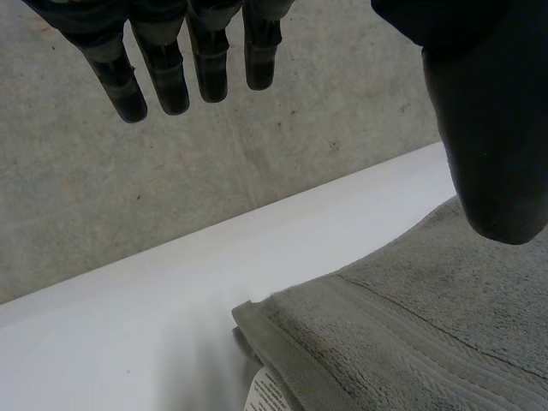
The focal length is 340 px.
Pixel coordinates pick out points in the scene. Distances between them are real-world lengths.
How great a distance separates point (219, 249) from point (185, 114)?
0.280 m

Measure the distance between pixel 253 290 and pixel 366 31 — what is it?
64.8cm

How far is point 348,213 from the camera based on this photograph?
507 millimetres

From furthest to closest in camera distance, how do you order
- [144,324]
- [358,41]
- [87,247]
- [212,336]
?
[358,41]
[87,247]
[144,324]
[212,336]

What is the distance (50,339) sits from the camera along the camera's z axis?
1.241 ft

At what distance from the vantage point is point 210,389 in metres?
0.234

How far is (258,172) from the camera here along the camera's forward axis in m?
0.702

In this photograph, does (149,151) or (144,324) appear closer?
(144,324)

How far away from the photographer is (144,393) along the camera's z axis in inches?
9.80

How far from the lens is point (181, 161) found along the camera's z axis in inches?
25.42

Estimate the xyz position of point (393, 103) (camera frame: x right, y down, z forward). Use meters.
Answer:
(0.278, -0.247, 0.786)

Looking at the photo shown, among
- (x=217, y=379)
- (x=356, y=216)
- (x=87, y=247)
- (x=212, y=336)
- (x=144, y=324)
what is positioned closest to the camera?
(x=217, y=379)

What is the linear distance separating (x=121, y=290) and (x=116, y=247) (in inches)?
7.38

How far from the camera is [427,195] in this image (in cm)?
48.6

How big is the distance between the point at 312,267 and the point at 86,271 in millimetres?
466

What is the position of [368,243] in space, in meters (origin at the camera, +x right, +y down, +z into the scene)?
(0.108, 0.041, 0.388)

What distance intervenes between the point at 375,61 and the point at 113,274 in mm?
691

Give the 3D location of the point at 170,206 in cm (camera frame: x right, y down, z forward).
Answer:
(-20.2, -0.3, 65.3)

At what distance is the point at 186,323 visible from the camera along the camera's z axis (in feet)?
1.077

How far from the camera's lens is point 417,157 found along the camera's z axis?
2.478 feet

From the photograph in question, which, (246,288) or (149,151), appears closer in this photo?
(246,288)

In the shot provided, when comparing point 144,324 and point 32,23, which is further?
point 32,23

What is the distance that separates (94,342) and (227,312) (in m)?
0.145
